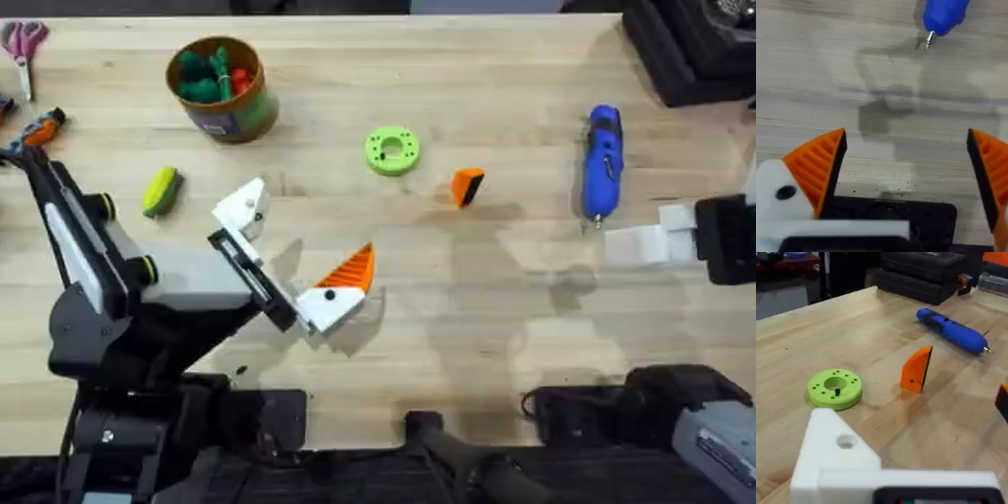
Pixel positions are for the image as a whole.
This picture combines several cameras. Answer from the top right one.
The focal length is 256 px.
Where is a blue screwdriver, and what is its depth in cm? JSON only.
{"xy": [943, 13], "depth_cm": 28.7}
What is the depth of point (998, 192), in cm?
11.9
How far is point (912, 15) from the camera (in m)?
0.324
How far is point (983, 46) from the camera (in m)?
0.340
